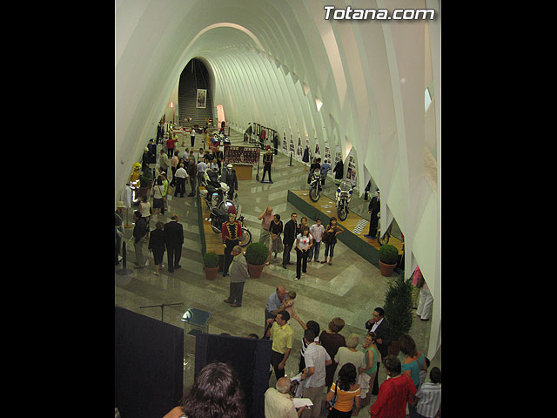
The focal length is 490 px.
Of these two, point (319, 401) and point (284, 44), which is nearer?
point (319, 401)

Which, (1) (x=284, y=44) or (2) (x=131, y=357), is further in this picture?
(1) (x=284, y=44)

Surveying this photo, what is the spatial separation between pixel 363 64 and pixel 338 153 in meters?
12.9

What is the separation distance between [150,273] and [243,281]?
250cm

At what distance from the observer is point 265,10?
1852 cm

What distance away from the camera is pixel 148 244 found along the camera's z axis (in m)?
11.0

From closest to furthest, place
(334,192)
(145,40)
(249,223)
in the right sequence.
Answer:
(145,40)
(249,223)
(334,192)

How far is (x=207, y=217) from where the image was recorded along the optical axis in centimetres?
1366

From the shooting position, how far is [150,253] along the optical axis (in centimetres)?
1154

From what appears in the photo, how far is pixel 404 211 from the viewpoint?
1016cm

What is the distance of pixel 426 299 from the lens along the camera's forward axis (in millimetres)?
9250

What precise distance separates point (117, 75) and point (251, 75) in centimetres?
2996

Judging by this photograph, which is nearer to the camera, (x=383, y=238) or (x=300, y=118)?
(x=383, y=238)

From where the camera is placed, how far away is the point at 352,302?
9.91 m

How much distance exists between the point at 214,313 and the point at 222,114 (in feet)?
152

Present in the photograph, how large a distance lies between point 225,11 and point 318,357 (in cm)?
1844

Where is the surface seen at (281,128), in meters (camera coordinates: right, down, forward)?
(0.20, -5.41, 32.81)

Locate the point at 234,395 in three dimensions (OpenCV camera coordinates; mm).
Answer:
(-356, 1510, 3953)

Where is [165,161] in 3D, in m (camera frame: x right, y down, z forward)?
(-4.36, -1.83, 18.89)

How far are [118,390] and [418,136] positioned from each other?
7102 mm

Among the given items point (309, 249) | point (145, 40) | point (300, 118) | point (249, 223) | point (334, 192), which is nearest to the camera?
point (145, 40)

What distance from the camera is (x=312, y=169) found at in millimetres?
20359

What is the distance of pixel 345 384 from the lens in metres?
5.19
